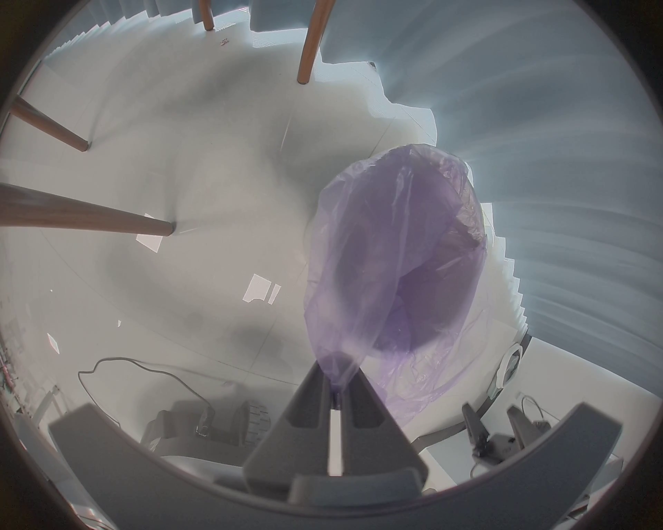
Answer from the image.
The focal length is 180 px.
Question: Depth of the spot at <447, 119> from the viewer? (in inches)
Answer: Roughly 11.9 inches from the viewpoint.

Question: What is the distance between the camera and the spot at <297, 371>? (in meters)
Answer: It's about 0.412 meters away.

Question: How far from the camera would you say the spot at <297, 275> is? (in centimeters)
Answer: Depth: 36.7 centimeters.

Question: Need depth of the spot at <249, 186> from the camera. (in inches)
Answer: Close to 11.9 inches.

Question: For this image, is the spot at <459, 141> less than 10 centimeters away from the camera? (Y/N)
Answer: N

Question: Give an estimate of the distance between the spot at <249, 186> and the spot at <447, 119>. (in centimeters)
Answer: About 47.3 centimeters, straight-line.

